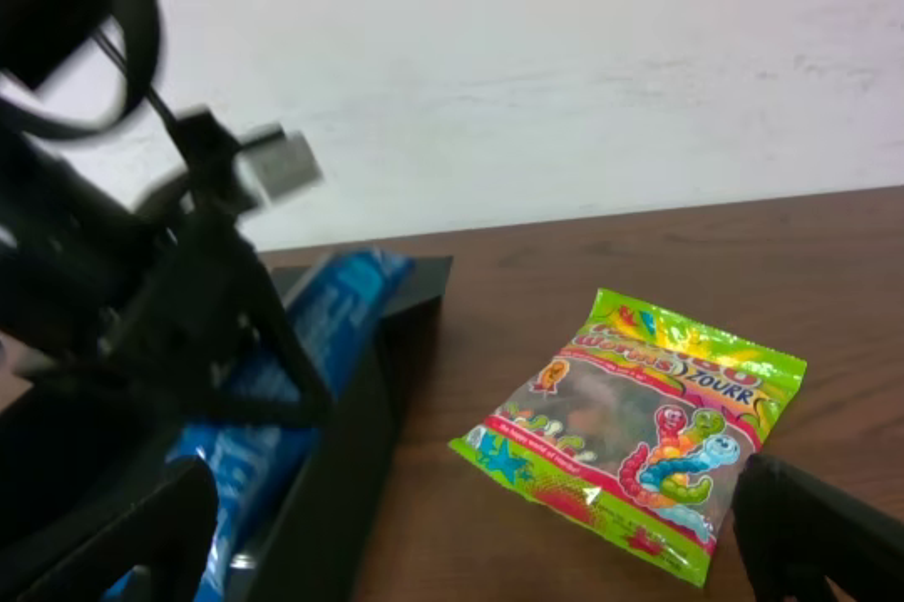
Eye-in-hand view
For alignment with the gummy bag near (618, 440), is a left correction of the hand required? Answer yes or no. no
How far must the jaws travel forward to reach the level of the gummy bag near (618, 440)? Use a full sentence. Only counting the approach direction, the gummy bag near (618, 440) is forward of the fingertip plane by 6.3in.
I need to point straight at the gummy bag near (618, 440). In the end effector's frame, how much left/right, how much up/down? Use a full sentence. The alignment correction needed for the gummy bag near (618, 440) in the gripper's frame is 3.1in to the right and 4.6in down.
